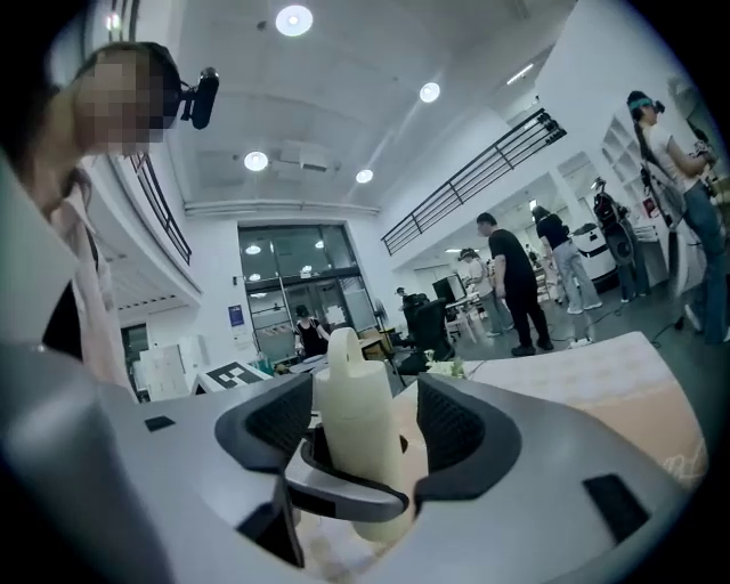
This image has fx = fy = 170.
Operator: What's the depth of point (436,202) in this frame?
[1] 24ft [2] 39ft [3] 14ft [4] 9ft
Robot: [3]
Operator: Along the viewing direction, how far away is point (407,154)?
[1] 27ft [2] 15ft [3] 4ft [4] 8ft
Robot: [2]
Operator: Along the viewing direction, how far away is point (291,243)?
[1] 29ft [2] 16ft
Robot: [2]
Operator: Which is further off, point (326,258) or point (313,155)?
[1] point (326,258) [2] point (313,155)
Robot: [1]
Operator: How far into the scene is point (361,285), counting from the camera?
[1] 5ft [2] 19ft [3] 3ft [4] 10ft
Robot: [2]
Operator: Give the depth of point (373,161) relative to the camera.
[1] 15ft [2] 48ft [3] 86ft [4] 27ft
Robot: [1]
Operator: Distance between point (373,161) and point (313,155) please
[1] 3ft [2] 6ft [3] 2ft
Robot: [2]
